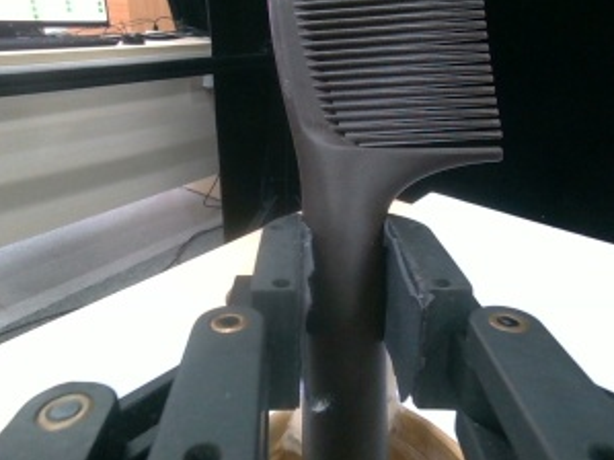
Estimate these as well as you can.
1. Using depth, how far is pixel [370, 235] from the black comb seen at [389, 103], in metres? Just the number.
0.026
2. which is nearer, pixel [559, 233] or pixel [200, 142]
pixel [559, 233]
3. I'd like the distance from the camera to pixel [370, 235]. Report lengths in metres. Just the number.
0.088
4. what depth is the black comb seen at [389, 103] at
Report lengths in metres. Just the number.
0.088
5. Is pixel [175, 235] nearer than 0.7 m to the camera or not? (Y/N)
N
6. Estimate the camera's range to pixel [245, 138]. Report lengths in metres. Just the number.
1.232
